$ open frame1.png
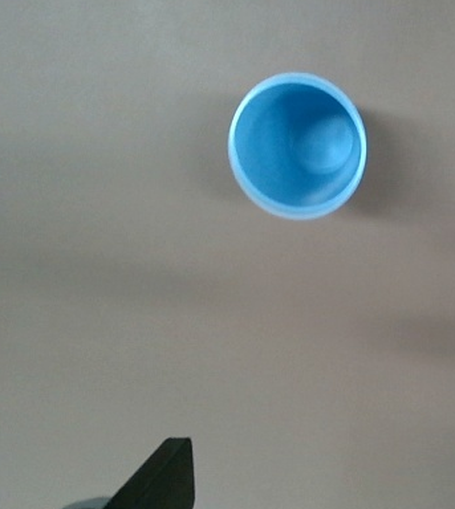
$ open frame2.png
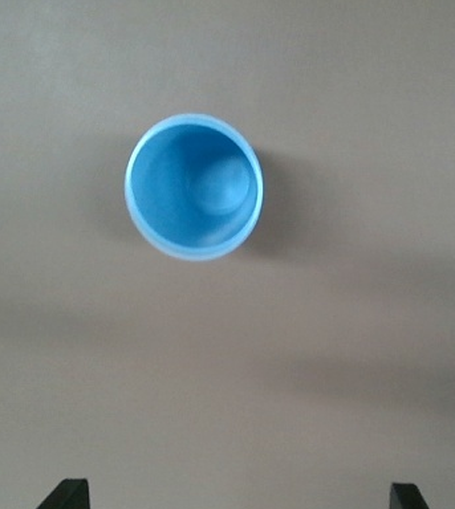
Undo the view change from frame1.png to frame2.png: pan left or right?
left
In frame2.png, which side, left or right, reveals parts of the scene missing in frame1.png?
right
